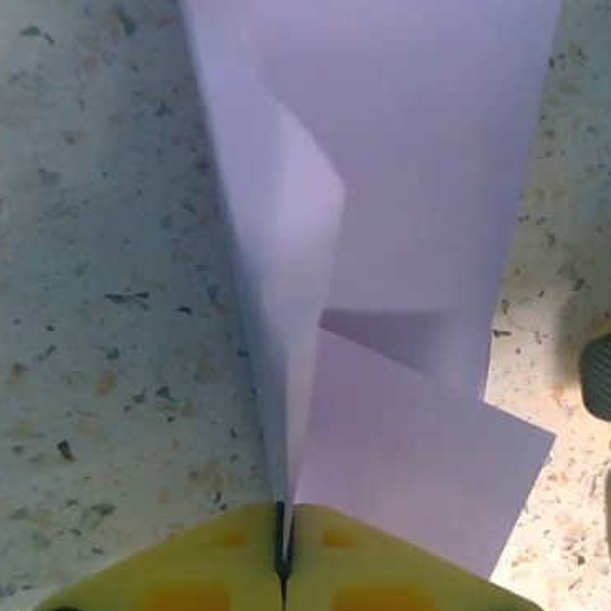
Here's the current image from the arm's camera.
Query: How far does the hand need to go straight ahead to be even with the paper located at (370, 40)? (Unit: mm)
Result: That'd be 56 millimetres.
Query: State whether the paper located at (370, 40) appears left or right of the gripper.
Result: The answer is right.
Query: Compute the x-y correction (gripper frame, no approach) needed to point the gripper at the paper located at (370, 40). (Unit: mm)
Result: Shift 14 millimetres right and 63 millimetres up.
